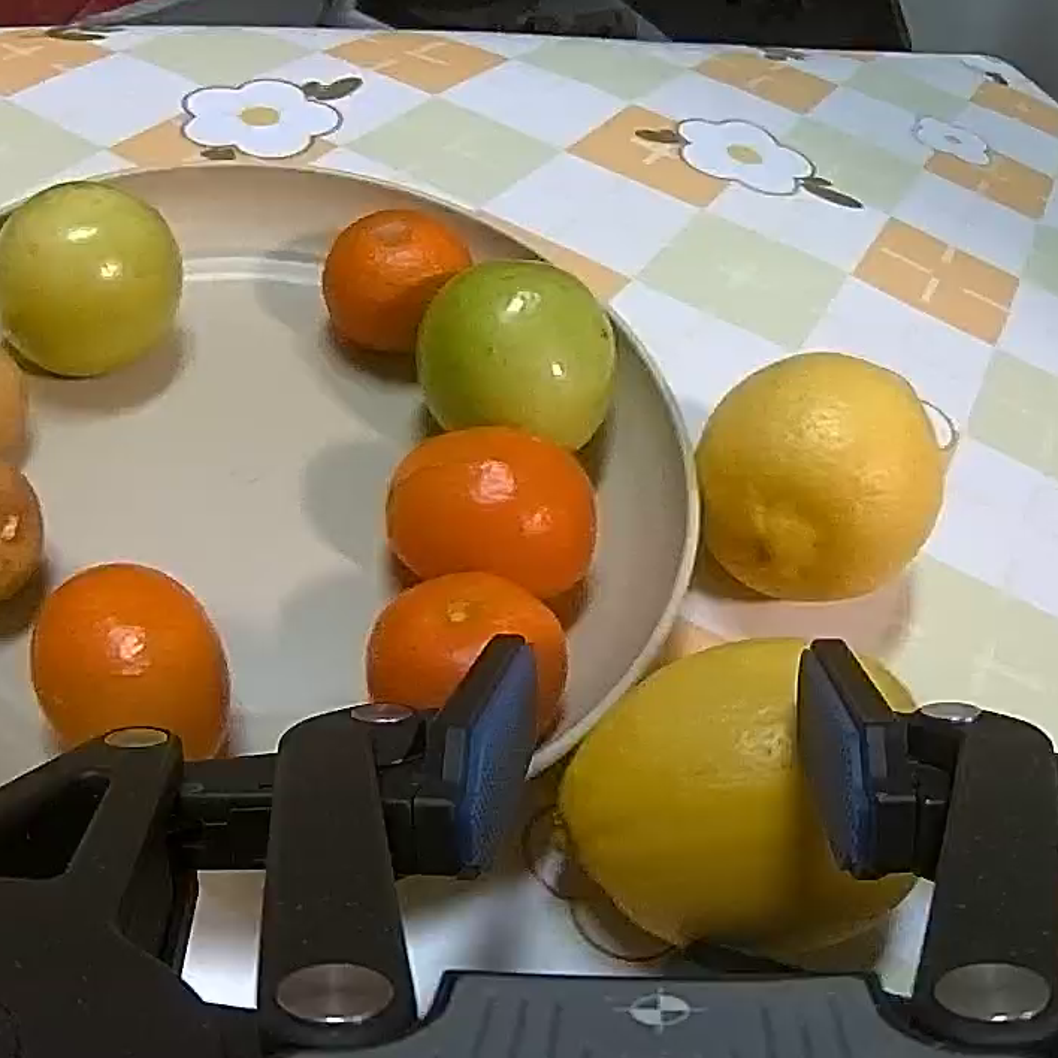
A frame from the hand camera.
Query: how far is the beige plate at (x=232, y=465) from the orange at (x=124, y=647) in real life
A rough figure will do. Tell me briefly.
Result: Best guess: 8 cm.
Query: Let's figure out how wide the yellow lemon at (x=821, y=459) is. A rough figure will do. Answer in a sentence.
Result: It's about 6 cm across.
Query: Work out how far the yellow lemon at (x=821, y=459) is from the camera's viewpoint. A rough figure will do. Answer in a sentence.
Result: The depth is 23 cm.
